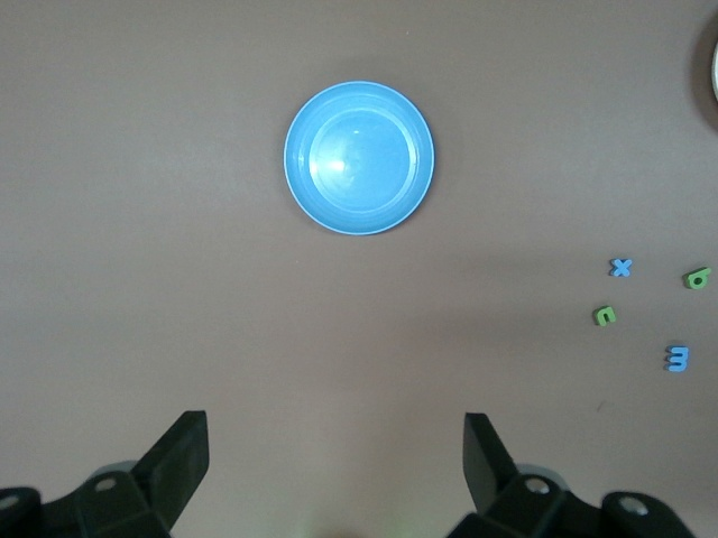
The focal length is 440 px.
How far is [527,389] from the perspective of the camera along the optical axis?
2.104 feet

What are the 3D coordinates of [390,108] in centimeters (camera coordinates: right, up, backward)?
(3.7, 21.9, -57.3)

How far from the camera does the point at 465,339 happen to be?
63.2cm

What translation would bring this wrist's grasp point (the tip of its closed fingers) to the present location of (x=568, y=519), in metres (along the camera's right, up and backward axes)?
(0.057, 0.006, 0.066)

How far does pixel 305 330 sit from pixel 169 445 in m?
0.513

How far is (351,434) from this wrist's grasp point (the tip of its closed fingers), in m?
0.529

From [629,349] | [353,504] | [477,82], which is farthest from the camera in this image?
[353,504]

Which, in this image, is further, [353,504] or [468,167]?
[353,504]

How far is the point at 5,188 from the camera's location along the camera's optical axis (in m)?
0.618

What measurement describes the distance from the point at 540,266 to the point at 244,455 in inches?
20.79

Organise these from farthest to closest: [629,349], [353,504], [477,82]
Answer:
1. [353,504]
2. [629,349]
3. [477,82]

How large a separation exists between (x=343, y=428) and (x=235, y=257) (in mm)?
304

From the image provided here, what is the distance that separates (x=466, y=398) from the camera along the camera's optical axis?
0.646 metres

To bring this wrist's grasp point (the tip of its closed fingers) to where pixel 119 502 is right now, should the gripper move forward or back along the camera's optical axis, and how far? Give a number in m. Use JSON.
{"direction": "back", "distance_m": 0.066}

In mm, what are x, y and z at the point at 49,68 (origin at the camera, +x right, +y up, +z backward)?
(-428, 281, -591)

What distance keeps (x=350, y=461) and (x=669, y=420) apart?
1.580ft

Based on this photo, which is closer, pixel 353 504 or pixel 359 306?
pixel 359 306

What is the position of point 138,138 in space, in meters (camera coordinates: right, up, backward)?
(-0.312, 0.189, -0.601)

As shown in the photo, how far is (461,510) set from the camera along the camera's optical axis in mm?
676

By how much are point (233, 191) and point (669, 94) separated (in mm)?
601

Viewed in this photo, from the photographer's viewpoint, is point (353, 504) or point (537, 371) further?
point (353, 504)

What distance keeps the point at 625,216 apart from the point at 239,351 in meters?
0.583

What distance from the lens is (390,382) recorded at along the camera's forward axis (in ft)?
2.118

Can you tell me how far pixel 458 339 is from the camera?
63.2cm

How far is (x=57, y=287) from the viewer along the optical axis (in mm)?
638

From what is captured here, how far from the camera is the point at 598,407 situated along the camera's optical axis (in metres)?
0.643

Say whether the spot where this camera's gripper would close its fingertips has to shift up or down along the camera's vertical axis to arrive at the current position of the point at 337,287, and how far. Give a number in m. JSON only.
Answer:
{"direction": "up", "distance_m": 0.043}
